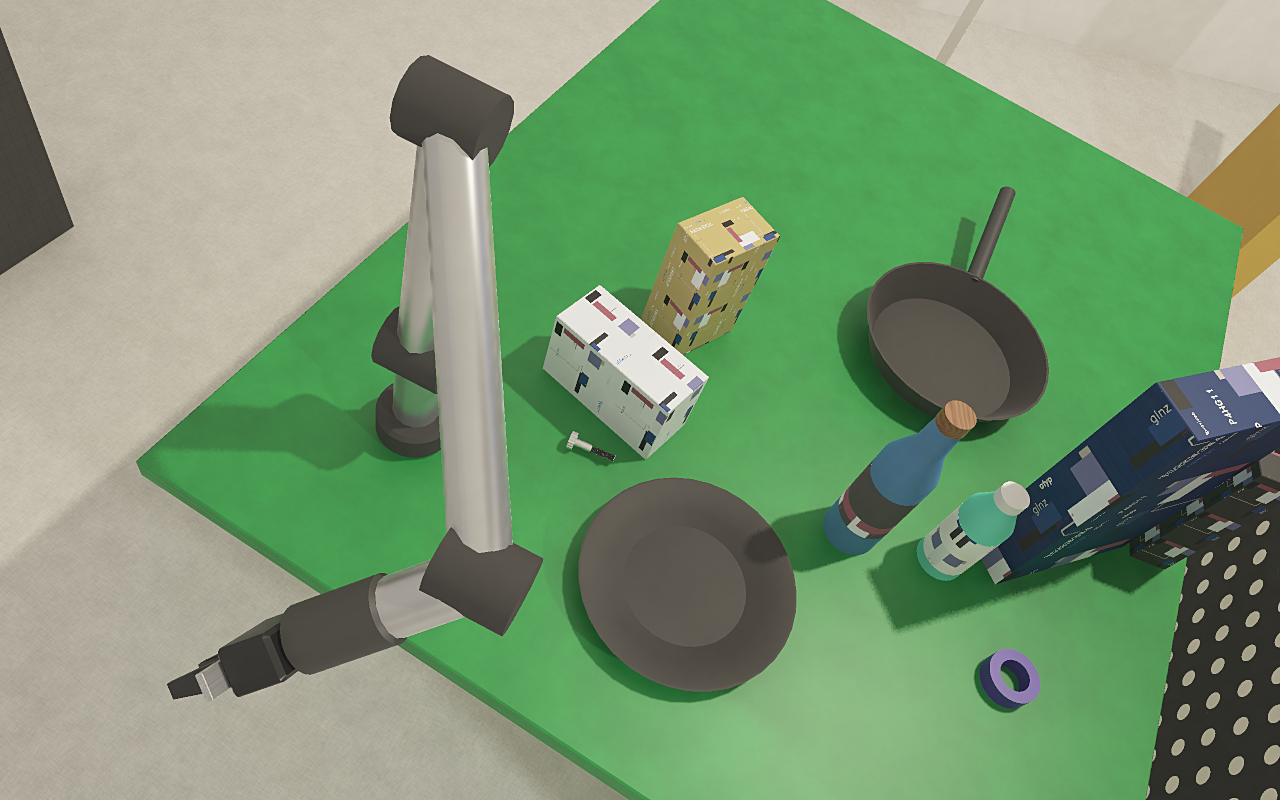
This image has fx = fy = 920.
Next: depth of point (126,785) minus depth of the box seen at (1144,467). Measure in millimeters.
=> 576 millimetres
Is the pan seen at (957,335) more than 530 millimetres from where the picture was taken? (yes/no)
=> yes
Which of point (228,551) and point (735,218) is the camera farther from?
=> point (228,551)
